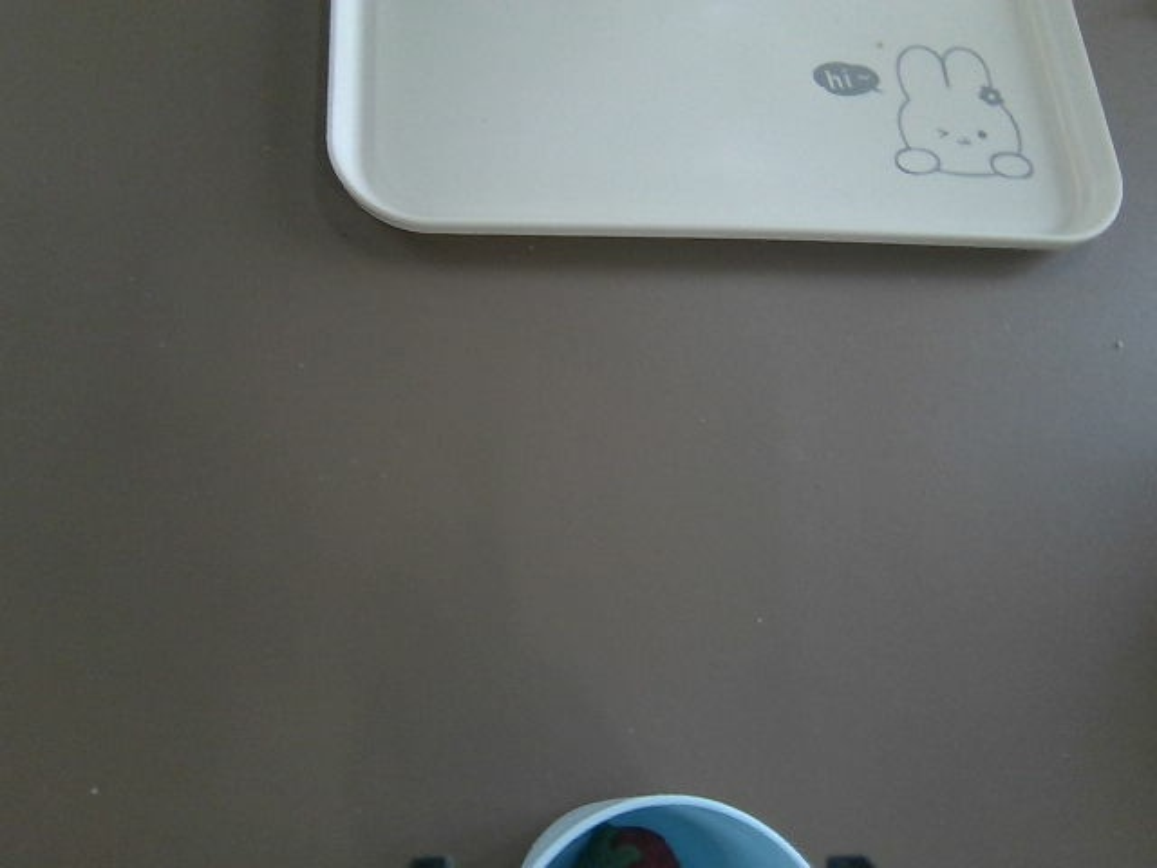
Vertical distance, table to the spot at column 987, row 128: 0 mm
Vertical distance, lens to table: 271 mm
